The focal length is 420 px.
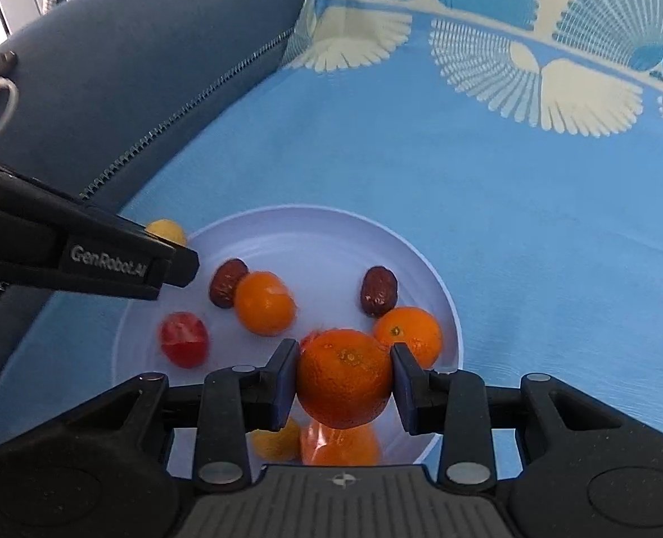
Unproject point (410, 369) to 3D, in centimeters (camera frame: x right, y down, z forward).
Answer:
(2.2, 2.8, 11.3)

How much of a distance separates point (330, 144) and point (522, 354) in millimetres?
242

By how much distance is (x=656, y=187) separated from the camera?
30.4 centimetres

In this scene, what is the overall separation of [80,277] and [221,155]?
283 mm

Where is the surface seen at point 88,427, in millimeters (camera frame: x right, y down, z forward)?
(-50, 33, 72)

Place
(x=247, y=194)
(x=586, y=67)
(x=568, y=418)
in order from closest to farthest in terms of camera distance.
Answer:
(x=568, y=418)
(x=247, y=194)
(x=586, y=67)

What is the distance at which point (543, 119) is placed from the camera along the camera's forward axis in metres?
0.369

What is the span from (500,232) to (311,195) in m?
0.148

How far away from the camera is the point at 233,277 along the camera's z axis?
26.2 centimetres

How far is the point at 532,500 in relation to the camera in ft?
0.159

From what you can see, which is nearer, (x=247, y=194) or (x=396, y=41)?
(x=247, y=194)

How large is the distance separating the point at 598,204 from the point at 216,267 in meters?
0.307

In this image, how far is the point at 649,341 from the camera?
0.223 metres

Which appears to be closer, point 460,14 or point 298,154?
point 298,154

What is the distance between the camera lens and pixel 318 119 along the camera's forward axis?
15.40 inches

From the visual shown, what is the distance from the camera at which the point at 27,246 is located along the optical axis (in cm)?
7.6

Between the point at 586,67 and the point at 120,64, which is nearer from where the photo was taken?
the point at 120,64

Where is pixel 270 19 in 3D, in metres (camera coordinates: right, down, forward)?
(-0.074, -0.293, 0.430)

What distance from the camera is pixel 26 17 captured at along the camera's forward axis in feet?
2.262

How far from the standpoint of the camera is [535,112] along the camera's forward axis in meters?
0.377

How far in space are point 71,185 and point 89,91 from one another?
0.243 ft

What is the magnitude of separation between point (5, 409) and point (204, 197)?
227mm

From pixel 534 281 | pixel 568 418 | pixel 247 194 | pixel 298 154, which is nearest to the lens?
pixel 568 418
